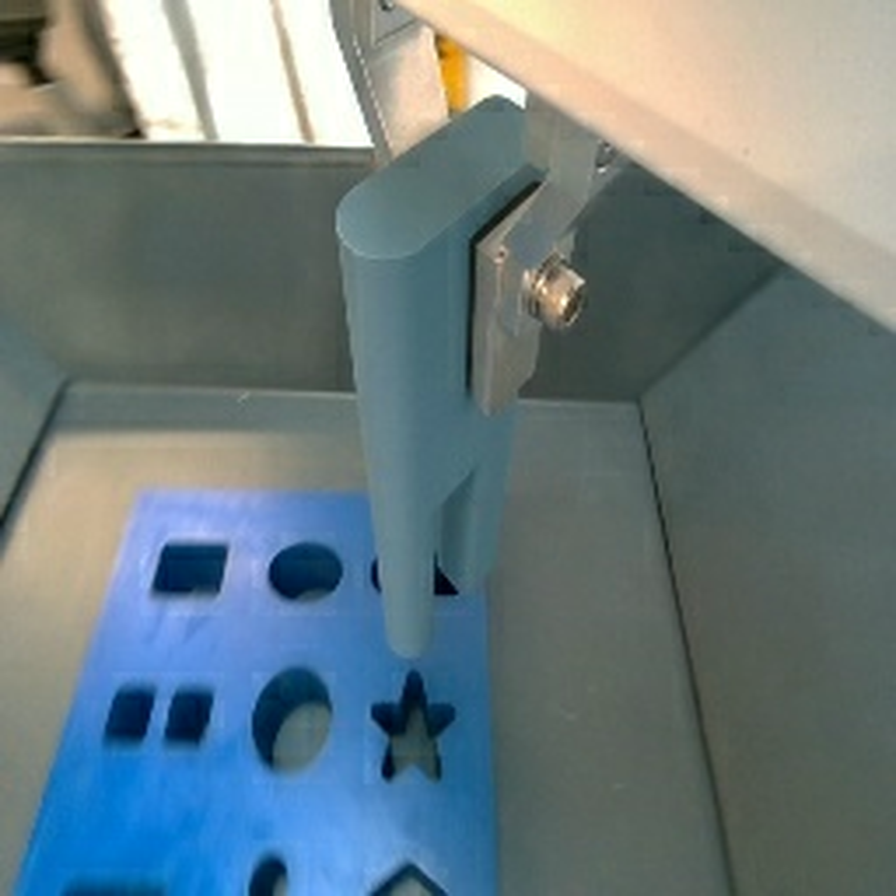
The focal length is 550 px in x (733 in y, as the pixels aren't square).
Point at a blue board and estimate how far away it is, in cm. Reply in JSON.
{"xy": [229, 621], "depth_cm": 31.8}
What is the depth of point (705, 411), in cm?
40.6
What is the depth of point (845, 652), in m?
0.292
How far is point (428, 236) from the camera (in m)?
0.109
